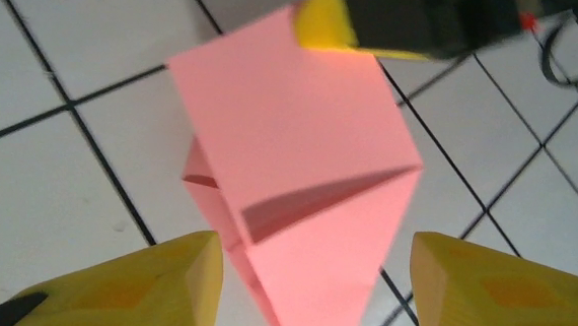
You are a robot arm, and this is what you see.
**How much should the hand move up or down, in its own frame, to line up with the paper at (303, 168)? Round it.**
You'd move 4 centimeters down.

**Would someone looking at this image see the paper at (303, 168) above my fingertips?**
Yes.

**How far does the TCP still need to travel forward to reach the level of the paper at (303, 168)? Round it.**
I'd say 9 centimeters.

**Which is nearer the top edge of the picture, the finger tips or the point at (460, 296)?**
The finger tips are nearer the top of the picture than the point at (460, 296).

